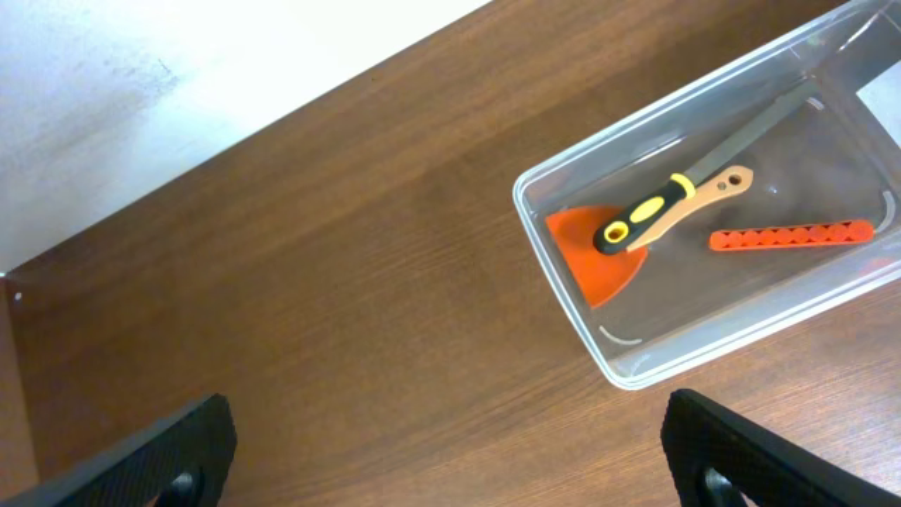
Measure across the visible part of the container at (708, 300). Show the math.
Physical size: about 22.6 cm
Edge pixels: (695, 82), (811, 314)
Size in the image = sqrt((811 - 695)^2 + (314 - 82)^2) = 259 px
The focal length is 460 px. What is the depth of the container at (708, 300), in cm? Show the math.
Depth = focal length * physical size / size in the image = 460 * 22.6 / 259 = 40.1 cm
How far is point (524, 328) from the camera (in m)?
0.447
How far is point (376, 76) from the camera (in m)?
0.529
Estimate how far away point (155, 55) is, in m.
0.409
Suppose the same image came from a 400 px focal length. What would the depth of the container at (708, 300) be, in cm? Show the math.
Depth = focal length * physical size / size in the image = 400 * 22.6 / 259 = 34.9 cm
